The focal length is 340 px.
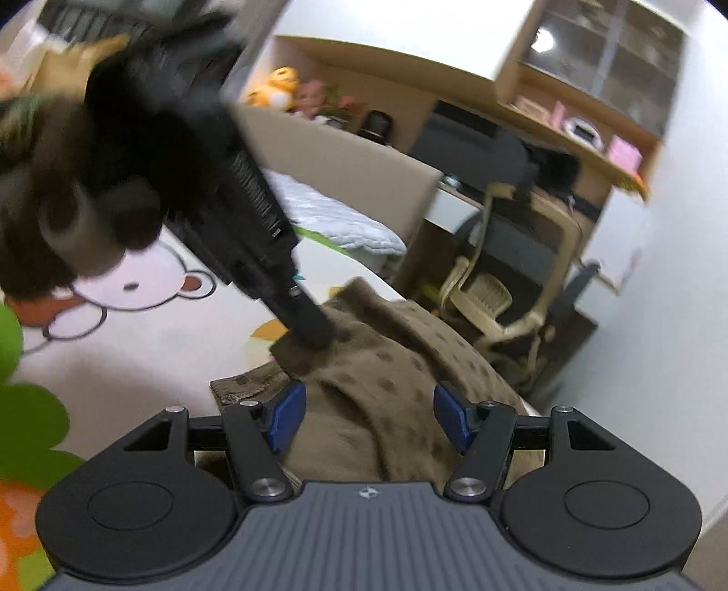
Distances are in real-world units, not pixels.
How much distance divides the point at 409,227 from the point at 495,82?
80.7 cm

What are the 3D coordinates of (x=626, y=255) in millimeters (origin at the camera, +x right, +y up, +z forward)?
(1104, 245, 1160)

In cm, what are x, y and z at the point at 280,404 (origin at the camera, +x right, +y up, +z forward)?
(-2.8, -2.9, 10.2)

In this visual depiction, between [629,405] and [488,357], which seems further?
[488,357]

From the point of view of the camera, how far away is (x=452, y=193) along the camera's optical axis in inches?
53.91

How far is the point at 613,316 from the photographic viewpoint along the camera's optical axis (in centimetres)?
109.7

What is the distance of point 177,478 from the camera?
0.053 meters

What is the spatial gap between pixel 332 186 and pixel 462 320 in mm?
836

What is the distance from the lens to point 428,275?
1.666m

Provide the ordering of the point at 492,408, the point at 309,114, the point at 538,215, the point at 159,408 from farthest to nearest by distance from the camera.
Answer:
the point at 309,114
the point at 538,215
the point at 159,408
the point at 492,408

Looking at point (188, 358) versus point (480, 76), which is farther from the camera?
point (480, 76)

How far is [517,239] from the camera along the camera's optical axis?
1.256m

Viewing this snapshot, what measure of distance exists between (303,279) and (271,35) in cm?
212.0

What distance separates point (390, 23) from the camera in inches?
51.08

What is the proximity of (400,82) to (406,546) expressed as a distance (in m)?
2.206

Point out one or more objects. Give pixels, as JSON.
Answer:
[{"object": "garment", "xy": [410, 382]}, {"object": "bed", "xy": [332, 218]}]

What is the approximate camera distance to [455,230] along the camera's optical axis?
1.358 meters

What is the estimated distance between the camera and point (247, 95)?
1749mm
